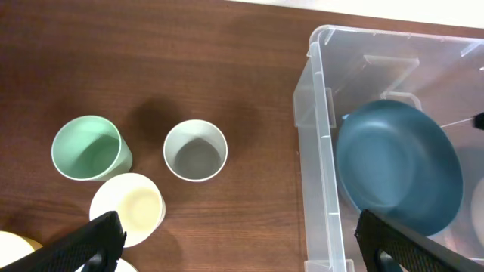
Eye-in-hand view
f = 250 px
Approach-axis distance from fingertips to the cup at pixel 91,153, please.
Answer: 234 mm
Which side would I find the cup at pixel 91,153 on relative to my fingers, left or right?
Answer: left
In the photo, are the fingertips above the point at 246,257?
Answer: yes
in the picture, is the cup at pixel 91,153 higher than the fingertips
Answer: yes
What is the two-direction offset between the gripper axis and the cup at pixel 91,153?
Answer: left 217 mm and down 105 mm
